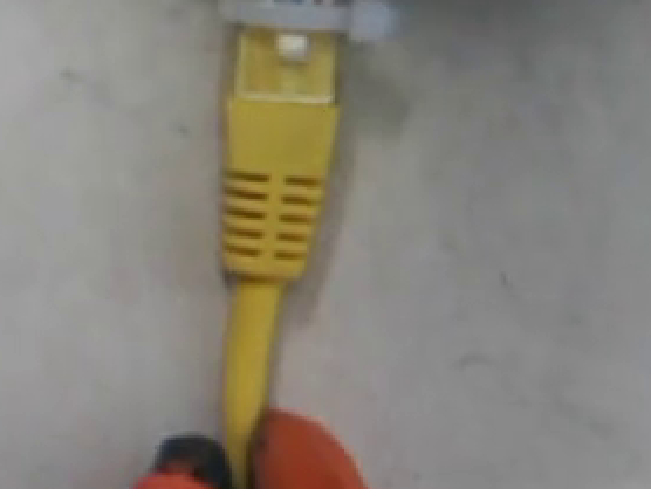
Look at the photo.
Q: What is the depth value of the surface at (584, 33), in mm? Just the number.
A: 132
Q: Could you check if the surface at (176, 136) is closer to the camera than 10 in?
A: yes
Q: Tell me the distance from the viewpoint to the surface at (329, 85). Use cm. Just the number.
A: 11.7
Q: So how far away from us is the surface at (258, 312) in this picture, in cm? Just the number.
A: 12.2
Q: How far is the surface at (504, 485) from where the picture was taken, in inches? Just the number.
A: 5.4
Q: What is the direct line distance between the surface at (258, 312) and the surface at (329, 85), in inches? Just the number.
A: 1.0
